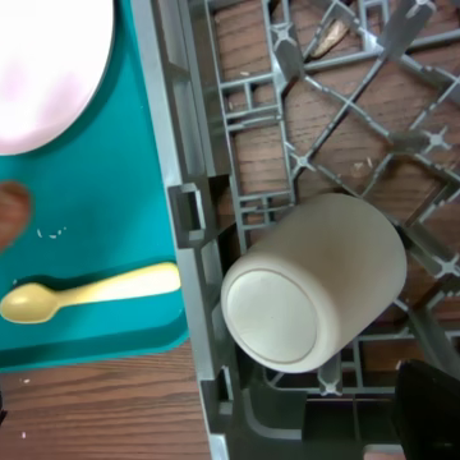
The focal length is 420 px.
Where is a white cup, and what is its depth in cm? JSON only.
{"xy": [314, 281], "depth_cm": 16.3}
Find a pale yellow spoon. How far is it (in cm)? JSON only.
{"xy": [33, 302], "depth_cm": 33.1}
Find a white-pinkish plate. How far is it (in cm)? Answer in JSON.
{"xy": [1, 59], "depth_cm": 30.9}
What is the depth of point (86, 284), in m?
0.327
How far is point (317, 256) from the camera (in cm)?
17.4
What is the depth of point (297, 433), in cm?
23.8
